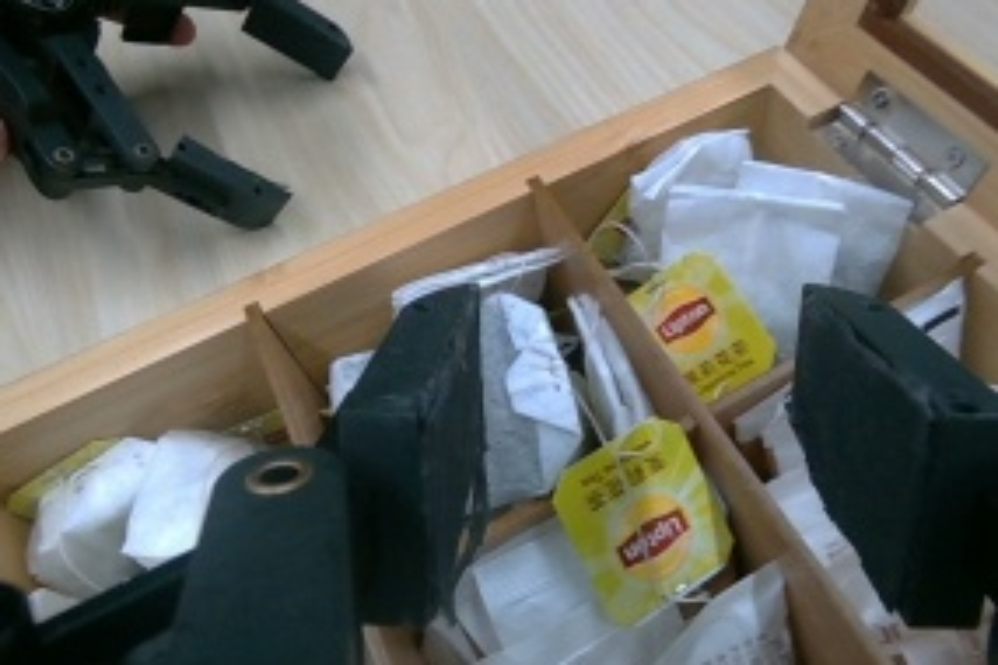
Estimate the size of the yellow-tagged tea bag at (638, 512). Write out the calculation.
Physical size ≈ 3.1 cm
Opposite edges: (605, 445), (679, 593)
Apparent size = sqrt((679 - 605)^2 + (593 - 445)^2) = 165 px
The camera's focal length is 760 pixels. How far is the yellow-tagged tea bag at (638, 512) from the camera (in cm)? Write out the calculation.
Distance = focal length * physical size / apparent size = 760 * 3.1 / 165 = 14.3 cm
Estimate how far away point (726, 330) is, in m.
0.171
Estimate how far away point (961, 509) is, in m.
0.071
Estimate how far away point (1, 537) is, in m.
0.161
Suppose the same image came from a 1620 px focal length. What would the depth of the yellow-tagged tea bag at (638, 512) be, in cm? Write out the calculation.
Distance = focal length * physical size / apparent size = 1620 * 3.1 / 165 = 30.4 cm
